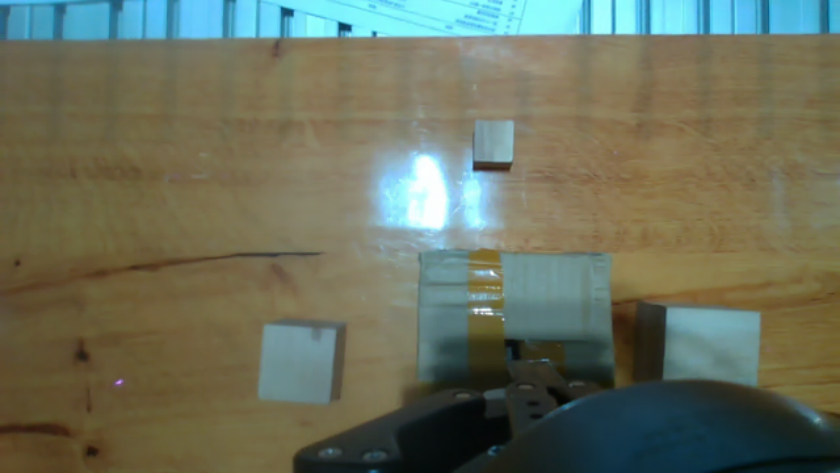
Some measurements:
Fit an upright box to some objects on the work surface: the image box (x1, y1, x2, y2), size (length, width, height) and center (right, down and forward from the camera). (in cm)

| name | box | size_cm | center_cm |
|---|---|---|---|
| wooden cube | [474, 120, 514, 169] | [3.1, 2.9, 3.0] | [5.3, -6.5, 43.8] |

